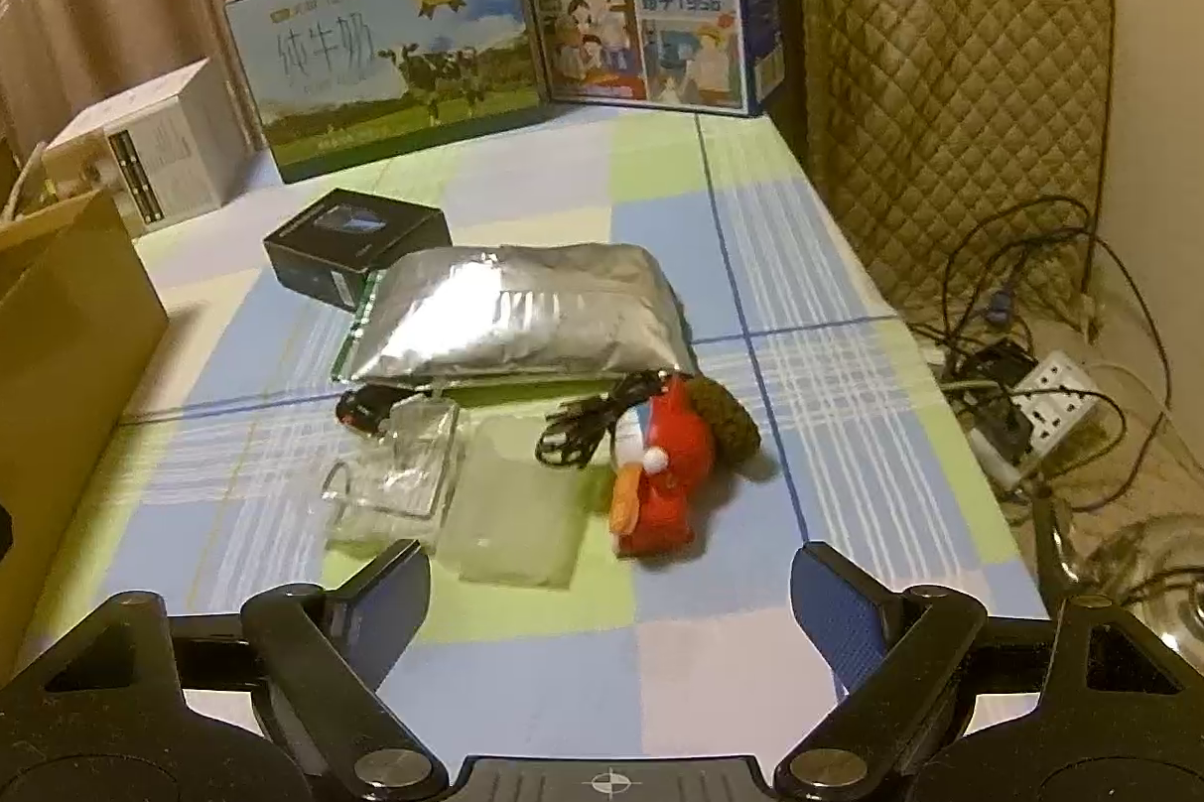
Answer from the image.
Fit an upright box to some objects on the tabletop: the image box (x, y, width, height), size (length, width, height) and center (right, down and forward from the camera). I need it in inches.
red plush toy: [609, 376, 107, 180]; [2.5, 1.6, 1.8]; [1.1, 1.4, 12.6] in
clear plastic package: [319, 397, 141, 161]; [3.1, 2.7, 0.8]; [-4.3, 1.5, 14.3] in

